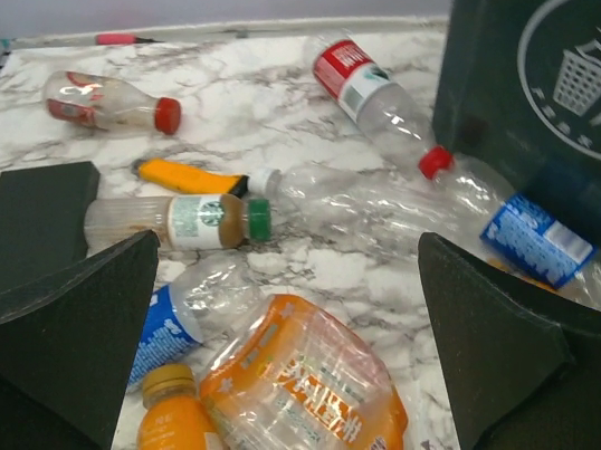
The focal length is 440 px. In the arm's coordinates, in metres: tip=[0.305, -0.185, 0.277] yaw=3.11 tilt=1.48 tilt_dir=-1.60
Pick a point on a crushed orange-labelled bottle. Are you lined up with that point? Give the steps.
Crushed orange-labelled bottle: pixel (297, 372)
Going straight down, the gripper lands at: (306, 377)
Error right in the picture ≈ -0.006 m
Error up in the picture ≈ 0.004 m
Picture right, in the arm's axes = (cos(yaw), sin(yaw)) = (cos(3.11), sin(3.11)) = (-1.000, 0.032)
Picture up, in the arm's axes = (-sin(yaw), cos(yaw)) = (-0.032, -1.000)
Move = error right * picture right + error up * picture up = -0.006 * (-1.000, 0.032) + 0.004 * (-0.032, -1.000) = (0.006, -0.004) m
Target = tip + move = (0.305, -0.185) + (0.006, -0.004) = (0.311, -0.189) m
Distance to move = sqrt(0.006^2 + (-0.004)^2) = 0.007 m
Lined up (within 0.02 m)? 0.007 < 0.02, so yes
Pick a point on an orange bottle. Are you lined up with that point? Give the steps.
Orange bottle: pixel (175, 422)
Going straight down, the gripper lands at: (306, 377)
Error right in the picture ≈ -0.091 m
Error up in the picture ≈ -0.031 m
Picture right, in the arm's axes = (cos(yaw), sin(yaw)) = (cos(3.11), sin(3.11)) = (-1.000, 0.032)
Picture up, in the arm's axes = (-sin(yaw), cos(yaw)) = (-0.032, -1.000)
Move = error right * picture right + error up * picture up = -0.091 * (-1.000, 0.032) + (-0.031) * (-0.032, -1.000) = (0.092, 0.028) m
Target = tip + move = (0.305, -0.185) + (0.092, 0.028) = (0.397, -0.157) m
Distance to move = sqrt(0.092^2 + 0.028^2) = 0.096 m
Lined up (within 0.02 m)? 0.096 >= 0.02, so no
